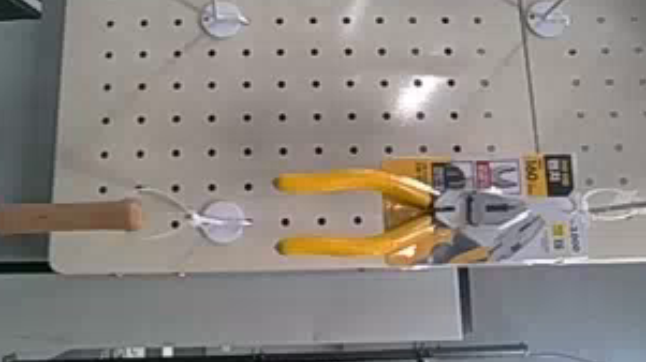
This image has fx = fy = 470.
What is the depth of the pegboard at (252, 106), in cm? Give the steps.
Physical size ≈ 39.2 cm
Endpoints: (61, 106), (529, 106)
Size in pixels = 529 − 61 = 468 px
Distance = focal length × physical size ÷ size in pixels = 470 × 39.2 ÷ 468 = 39.4 cm
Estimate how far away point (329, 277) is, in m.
0.39
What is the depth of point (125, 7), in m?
0.40
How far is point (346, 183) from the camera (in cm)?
28.4
